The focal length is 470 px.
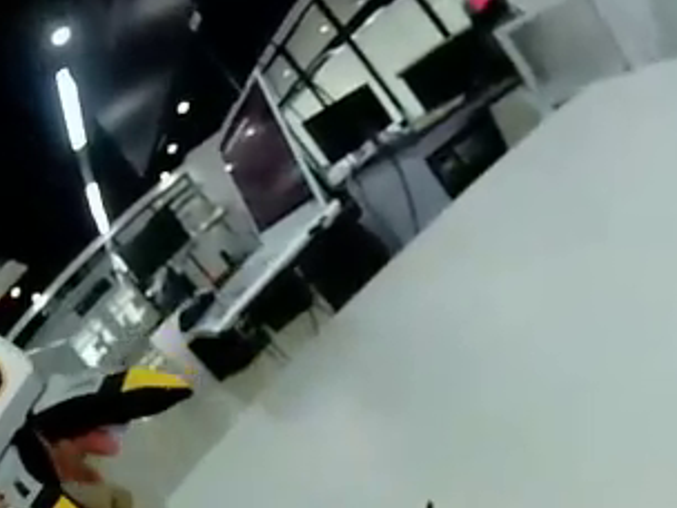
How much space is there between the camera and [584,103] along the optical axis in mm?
830

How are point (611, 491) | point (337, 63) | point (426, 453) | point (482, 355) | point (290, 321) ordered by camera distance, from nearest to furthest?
point (611, 491)
point (426, 453)
point (482, 355)
point (290, 321)
point (337, 63)

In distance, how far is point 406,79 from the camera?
137.13 inches

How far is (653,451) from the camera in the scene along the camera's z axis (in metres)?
0.169

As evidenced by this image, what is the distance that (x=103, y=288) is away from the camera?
4.942 meters

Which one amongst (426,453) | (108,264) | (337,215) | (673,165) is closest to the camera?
(426,453)

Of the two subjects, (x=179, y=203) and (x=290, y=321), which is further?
(x=179, y=203)

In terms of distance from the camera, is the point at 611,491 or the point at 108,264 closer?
the point at 611,491

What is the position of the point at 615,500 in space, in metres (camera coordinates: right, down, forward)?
(0.122, 0.108, 0.162)

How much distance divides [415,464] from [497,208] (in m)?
0.411

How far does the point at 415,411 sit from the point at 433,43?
11.978 feet

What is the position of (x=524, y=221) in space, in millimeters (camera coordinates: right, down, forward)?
(209, -41, 508)

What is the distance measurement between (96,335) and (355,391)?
525.2 centimetres

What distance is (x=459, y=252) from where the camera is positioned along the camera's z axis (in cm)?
55.1

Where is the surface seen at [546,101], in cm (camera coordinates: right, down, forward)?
(80.4, -64.9, 170.9)

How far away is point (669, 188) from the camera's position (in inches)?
13.98

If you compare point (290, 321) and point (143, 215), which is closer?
point (290, 321)

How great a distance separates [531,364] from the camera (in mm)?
290

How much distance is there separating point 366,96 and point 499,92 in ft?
3.180

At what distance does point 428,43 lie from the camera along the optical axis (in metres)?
3.472

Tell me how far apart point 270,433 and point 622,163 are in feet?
1.643

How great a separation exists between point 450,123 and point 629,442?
2111mm

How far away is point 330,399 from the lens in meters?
0.448
